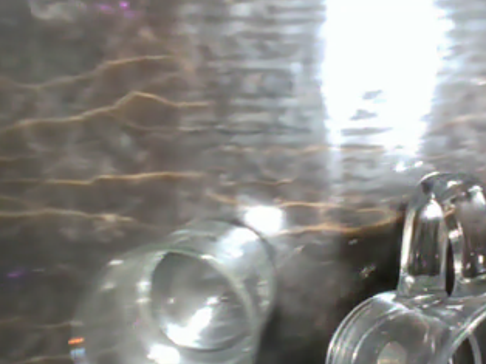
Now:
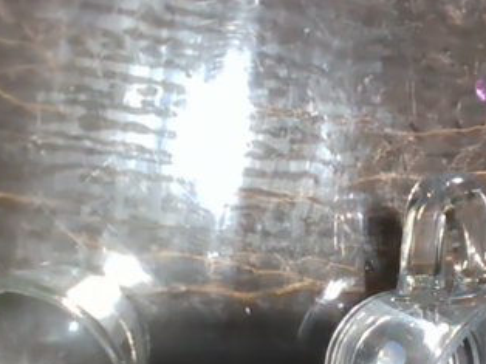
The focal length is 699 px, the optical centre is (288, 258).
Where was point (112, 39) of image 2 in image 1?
[229, 42]
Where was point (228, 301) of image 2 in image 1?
[336, 236]
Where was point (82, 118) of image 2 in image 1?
[215, 108]
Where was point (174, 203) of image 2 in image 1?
[289, 164]
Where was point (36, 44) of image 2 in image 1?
[176, 55]
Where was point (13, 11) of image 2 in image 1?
[156, 33]
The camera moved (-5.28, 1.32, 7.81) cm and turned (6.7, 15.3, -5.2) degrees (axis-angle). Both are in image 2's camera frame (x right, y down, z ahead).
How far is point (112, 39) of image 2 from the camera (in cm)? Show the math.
In image 1: (229, 42)
Lens distortion: small
Corrected for the turn = (229, 42) rotated by (-6.7, -15.3, 5.2) degrees = (54, 107)
Shift in y = 107 - 39 = 68 px
Pixels from centre = 107 - 258 = -151 px
Depth = (focal length × move down - pixels from centre × move ahead) / shift = (699 × 1.32 - (-151) × 7.81) / 68 = (922.68 - (-1179.31)) / 68 = 2101.99 / 68 = 30.9 cm
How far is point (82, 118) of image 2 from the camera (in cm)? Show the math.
In image 1: (215, 108)
Lens distortion: small
Corrected for the turn = (215, 108) rotated by (-6.7, -15.3, 5.2) degrees = (31, 170)
Shift in y = 170 - 118 = 52 px
Pixels from centre = 170 - 258 = -88 px
Depth = (focal length × move down - pixels from centre × move ahead) / shift = (699 × 1.32 - (-88) × 7.81) / 52 = (922.68 - (-687.28)) / 52 = 1609.96 / 52 = 31.0 cm
